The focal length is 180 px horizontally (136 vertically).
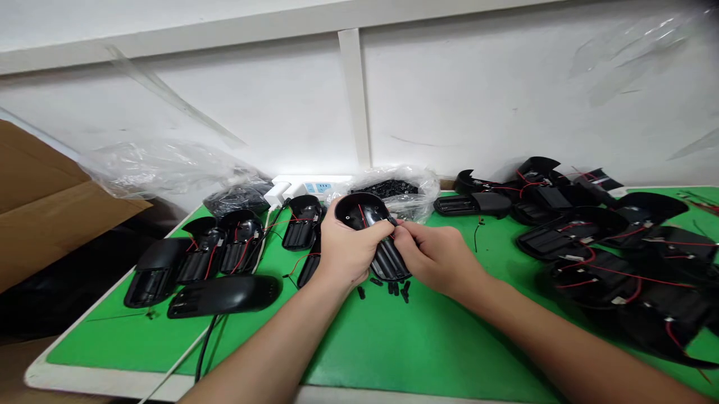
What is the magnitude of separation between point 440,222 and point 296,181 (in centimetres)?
32.4

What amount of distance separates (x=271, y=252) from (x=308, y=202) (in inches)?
5.35

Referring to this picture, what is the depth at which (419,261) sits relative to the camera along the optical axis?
17.2 centimetres

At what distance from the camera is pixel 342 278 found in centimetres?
17.8

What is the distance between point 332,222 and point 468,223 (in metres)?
0.262

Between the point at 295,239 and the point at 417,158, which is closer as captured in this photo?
the point at 295,239

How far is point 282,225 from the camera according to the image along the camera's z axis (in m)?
0.359

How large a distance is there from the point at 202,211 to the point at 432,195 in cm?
52.3

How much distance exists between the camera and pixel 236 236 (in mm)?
332

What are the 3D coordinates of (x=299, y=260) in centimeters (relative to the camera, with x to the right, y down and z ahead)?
(-9.9, 12.0, 27.4)

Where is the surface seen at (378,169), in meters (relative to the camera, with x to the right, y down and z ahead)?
(0.030, -0.090, 0.363)

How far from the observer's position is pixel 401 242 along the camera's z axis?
0.184 m

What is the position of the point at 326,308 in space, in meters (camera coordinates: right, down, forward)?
(-0.037, 0.141, 0.177)

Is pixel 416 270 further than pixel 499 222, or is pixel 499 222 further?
pixel 499 222

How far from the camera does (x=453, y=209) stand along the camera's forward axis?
1.067 feet

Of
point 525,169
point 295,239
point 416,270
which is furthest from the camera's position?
point 525,169

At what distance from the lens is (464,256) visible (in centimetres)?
17.9

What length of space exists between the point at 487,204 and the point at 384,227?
0.225 metres

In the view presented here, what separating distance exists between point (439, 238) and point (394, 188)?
8.84 inches

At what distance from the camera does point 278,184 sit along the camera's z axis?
1.284ft

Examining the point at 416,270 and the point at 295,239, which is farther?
the point at 295,239

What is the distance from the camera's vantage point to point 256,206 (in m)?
0.359

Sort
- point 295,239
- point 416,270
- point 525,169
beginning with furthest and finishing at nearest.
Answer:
point 525,169 → point 295,239 → point 416,270
